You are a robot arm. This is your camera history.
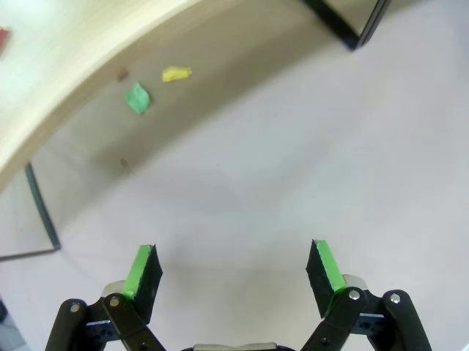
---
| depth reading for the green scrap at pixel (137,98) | 242mm |
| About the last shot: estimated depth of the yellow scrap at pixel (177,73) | 239mm |
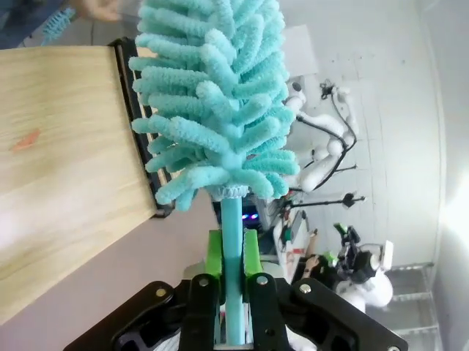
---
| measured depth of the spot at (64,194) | 190mm |
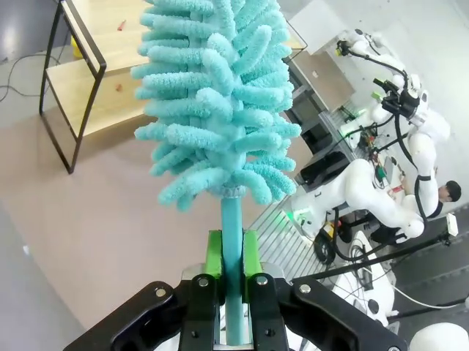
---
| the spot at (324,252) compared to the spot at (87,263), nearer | The spot at (87,263) |
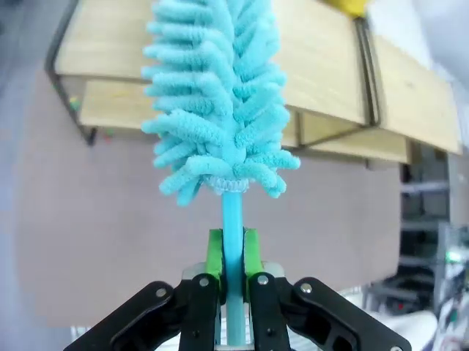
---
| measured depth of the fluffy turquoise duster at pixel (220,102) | 121mm |
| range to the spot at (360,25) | 347mm |
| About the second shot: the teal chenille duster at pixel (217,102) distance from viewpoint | 108mm |
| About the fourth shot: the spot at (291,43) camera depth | 302mm |
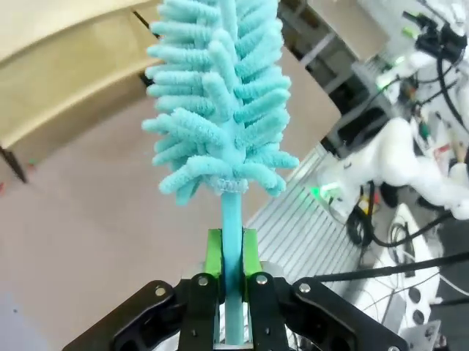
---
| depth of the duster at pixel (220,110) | 114mm |
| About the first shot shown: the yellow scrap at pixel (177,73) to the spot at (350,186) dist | 193mm |
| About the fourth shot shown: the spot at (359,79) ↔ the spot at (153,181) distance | 445mm |
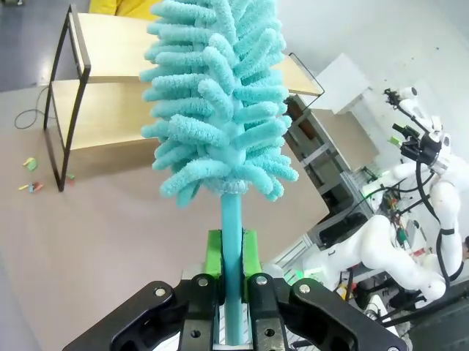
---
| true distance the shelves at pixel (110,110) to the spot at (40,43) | 1918mm |
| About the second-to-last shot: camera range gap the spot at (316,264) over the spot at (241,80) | 785mm |
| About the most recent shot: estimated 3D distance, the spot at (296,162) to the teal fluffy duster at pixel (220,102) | 1141mm |
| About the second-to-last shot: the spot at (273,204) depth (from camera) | 899mm |
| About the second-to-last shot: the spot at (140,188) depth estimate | 581mm |
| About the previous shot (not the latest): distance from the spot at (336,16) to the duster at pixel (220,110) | 2119mm |
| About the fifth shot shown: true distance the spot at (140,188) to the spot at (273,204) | 476mm |
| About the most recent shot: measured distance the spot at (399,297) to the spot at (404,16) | 3736mm |
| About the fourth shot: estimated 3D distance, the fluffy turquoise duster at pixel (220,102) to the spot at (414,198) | 2890mm |
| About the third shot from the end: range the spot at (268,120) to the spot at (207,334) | 99mm |
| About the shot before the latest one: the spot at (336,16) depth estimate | 1639mm |
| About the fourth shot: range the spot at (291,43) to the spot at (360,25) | 165mm |
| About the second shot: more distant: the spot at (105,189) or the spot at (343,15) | The spot at (343,15) |
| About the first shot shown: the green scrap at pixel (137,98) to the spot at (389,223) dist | 270mm |
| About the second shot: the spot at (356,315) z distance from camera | 87mm |
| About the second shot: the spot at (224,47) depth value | 106mm |
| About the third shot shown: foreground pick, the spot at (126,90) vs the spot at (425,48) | The spot at (126,90) |
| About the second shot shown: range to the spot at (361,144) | 3441mm |
